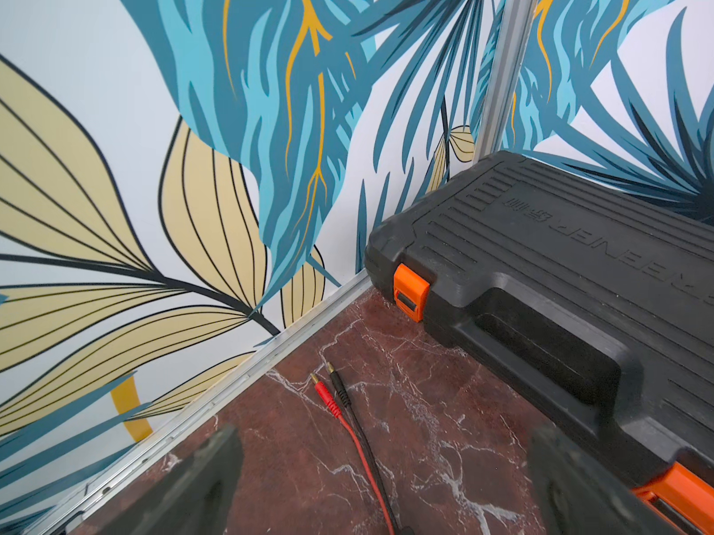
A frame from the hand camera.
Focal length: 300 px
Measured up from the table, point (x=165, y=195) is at 15.2 centimetres.
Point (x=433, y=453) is 0.0 centimetres above the table.
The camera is 26.8 centimetres above the table.
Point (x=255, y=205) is 11.6 centimetres above the table.
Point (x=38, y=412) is 4.9 centimetres above the table.
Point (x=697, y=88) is 15.8 centimetres above the table.
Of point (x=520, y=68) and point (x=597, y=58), point (x=597, y=58) is higher.
